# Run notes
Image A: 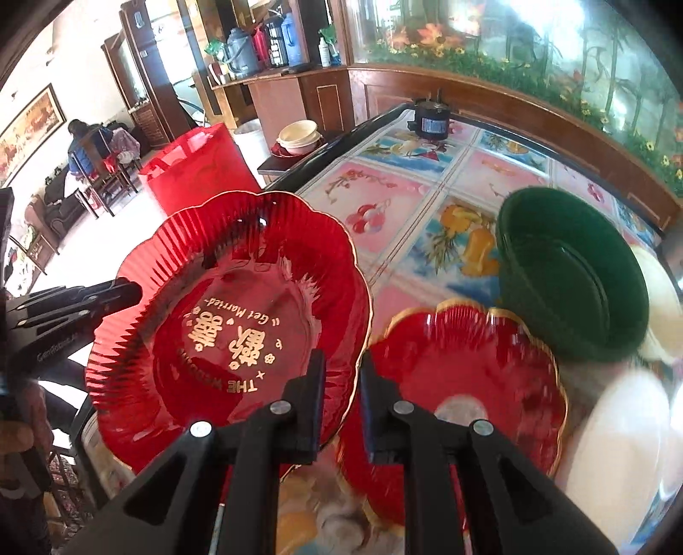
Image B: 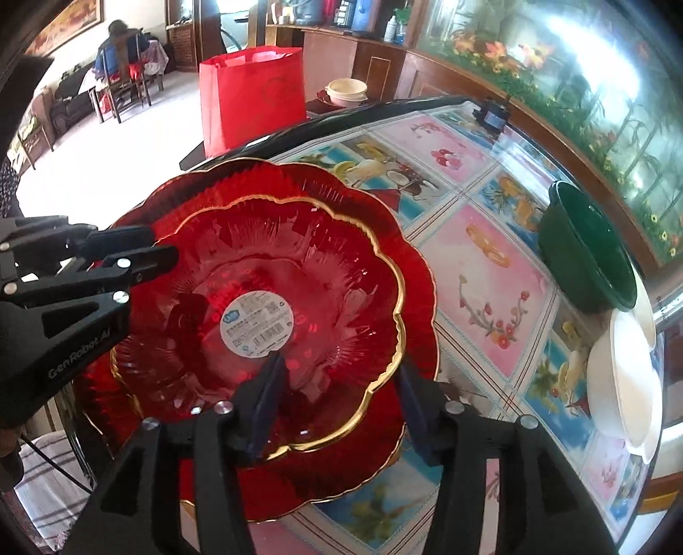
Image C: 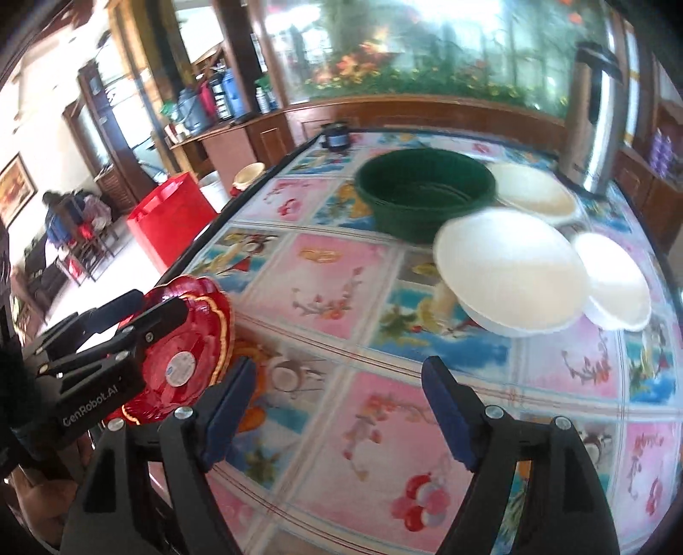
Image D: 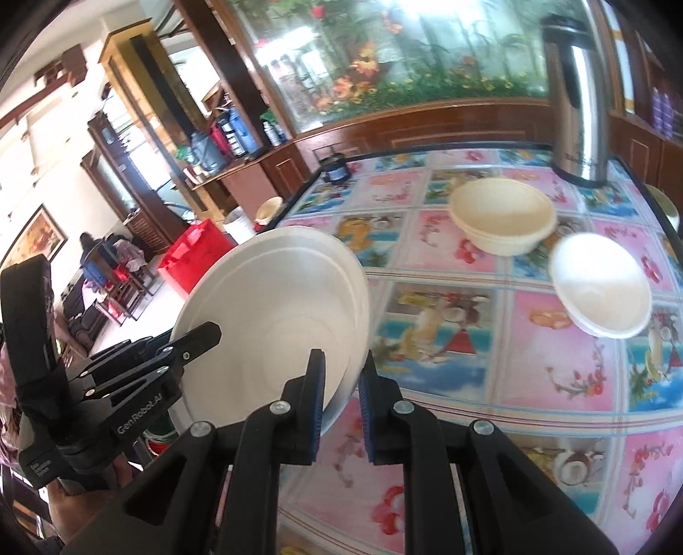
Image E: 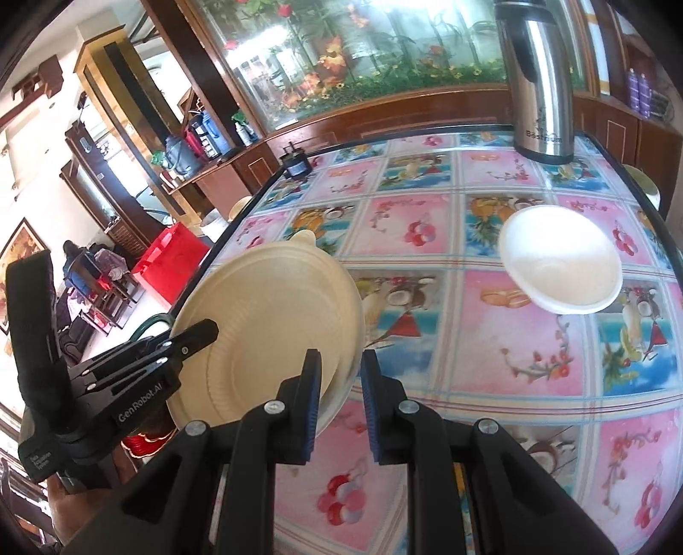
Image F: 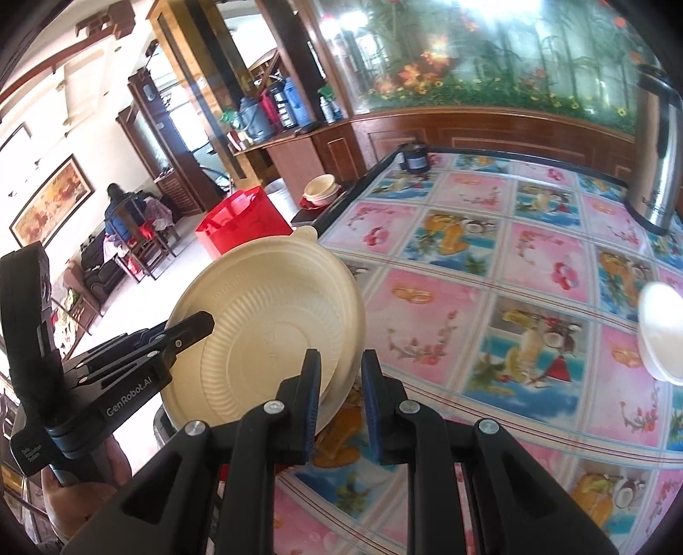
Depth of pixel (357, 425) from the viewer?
About 23 cm.
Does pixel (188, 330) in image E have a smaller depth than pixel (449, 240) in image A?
Yes.
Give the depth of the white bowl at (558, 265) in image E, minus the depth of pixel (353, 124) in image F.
-105 cm.
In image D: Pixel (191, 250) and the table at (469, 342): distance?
About 70 cm.
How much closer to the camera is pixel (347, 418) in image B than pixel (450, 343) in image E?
11 cm.
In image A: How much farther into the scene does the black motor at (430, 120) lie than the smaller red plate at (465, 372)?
About 17 cm.
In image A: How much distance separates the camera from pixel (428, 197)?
About 28 cm.
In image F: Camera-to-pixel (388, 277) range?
About 34 cm.
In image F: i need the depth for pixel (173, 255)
About 274 cm.
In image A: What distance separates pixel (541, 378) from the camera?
About 14 cm.
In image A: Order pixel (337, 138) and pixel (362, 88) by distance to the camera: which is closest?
Pixel (337, 138).
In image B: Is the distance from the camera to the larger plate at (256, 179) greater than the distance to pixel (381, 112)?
No.
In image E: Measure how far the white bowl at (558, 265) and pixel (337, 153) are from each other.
About 54 cm.
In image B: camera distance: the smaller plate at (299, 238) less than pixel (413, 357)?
No.
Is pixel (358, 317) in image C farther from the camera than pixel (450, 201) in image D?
No.
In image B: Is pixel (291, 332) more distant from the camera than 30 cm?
No.
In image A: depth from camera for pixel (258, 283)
About 19 cm.
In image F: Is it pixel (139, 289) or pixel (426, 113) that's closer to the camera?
Pixel (426, 113).
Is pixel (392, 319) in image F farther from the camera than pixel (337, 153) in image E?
No.
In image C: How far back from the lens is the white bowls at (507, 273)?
About 23 cm.
